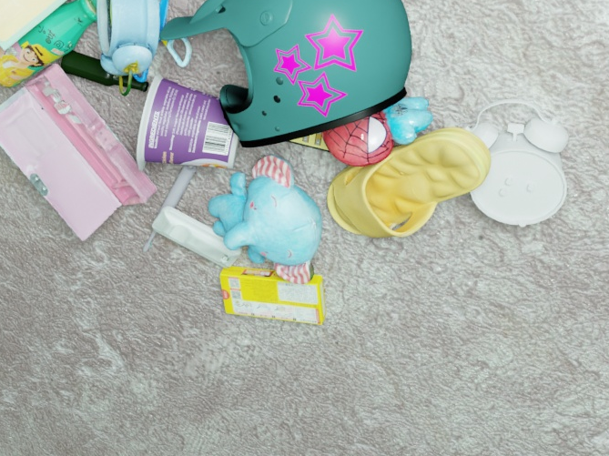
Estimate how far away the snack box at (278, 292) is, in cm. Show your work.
Edge pixels: (221, 288), (324, 300)
True size parallel to the image plane: about 15.4 cm
Size in the image = sqrt((324 - 221)^2 + (300 - 288)^2) = 104 px
Focal length: about 840 px
Distance = focal length * true size / size in the image = 840 * 15.4 / 104 = 124.4 cm
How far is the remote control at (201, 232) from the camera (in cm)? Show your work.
Edge pixels: (157, 216), (237, 257)
True size parallel to the image plane: about 13.2 cm
Size in the image = sqrt((237 - 157)^2 + (257 - 216)^2) = 90 px
Distance = focal length * true size / size in the image = 840 * 13.2 / 90 = 123.2 cm
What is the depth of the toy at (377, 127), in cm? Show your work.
Edge pixels: (332, 154), (431, 113)
True size parallel to the image plane: about 12.8 cm
Size in the image = sqrt((431 - 332)^2 + (154 - 113)^2) = 107 px
Distance = focal length * true size / size in the image = 840 * 12.8 / 107 = 100.5 cm
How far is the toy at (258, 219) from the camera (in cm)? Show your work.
Edge pixels: (233, 174), (308, 281)
True size parallel to the image plane: about 17.8 cm
Size in the image = sqrt((308 - 233)^2 + (281 - 174)^2) = 131 px
Distance = focal length * true size / size in the image = 840 * 17.8 / 131 = 114.1 cm
